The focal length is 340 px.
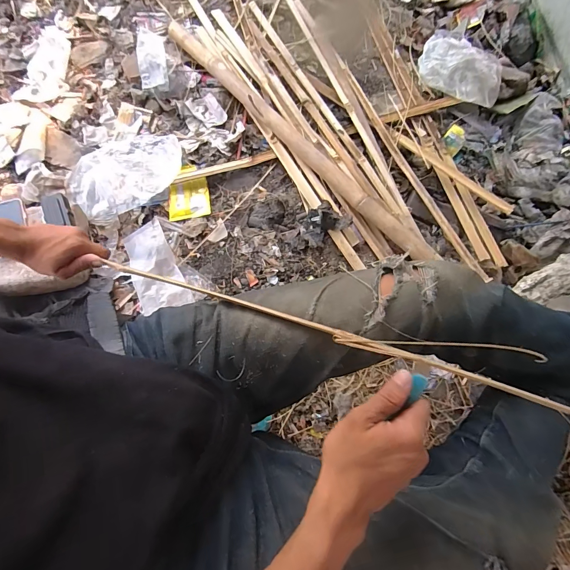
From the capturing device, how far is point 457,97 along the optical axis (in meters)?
0.880

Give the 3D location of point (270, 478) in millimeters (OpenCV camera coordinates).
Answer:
(-20, 255, 442)

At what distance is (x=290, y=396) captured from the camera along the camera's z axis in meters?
0.462

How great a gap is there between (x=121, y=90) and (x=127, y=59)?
0.098m

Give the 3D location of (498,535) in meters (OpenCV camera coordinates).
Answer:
(0.236, 0.276, 0.372)

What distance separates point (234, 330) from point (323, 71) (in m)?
0.825

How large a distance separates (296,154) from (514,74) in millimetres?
629

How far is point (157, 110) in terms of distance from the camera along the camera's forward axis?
88.6 centimetres

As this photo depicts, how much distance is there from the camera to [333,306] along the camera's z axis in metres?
0.440

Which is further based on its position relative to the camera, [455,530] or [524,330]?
[524,330]

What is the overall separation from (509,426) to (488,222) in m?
0.538

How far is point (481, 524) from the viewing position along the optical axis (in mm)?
378

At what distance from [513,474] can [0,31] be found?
4.951ft

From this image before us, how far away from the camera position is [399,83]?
3.013 ft

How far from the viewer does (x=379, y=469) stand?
0.294 m

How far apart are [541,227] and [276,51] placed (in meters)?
0.824

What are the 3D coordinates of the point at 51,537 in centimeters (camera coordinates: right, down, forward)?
(-18.2, 19.7, 26.2)

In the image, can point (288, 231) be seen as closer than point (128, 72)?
Yes

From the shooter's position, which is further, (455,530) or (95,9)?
(95,9)

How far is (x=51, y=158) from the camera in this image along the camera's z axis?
84.3 centimetres

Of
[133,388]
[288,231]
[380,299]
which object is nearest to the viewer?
[133,388]

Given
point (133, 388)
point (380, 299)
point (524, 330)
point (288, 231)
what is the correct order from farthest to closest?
1. point (288, 231)
2. point (524, 330)
3. point (380, 299)
4. point (133, 388)

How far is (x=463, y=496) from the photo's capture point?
409 millimetres
